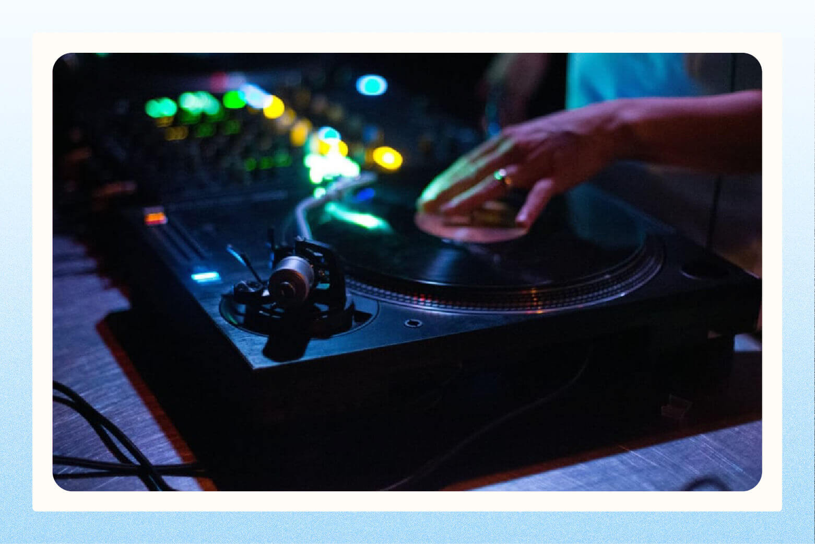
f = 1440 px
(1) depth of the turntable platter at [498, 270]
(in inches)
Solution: 50.7 inches
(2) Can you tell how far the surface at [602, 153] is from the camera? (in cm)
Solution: 153.6 centimetres
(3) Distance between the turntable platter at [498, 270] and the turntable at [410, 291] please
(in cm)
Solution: 9.2 centimetres
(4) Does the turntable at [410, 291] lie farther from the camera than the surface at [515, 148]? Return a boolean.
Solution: false
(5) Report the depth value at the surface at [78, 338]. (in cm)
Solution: 141.8 centimetres
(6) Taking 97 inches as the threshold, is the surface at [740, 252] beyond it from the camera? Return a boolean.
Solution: false
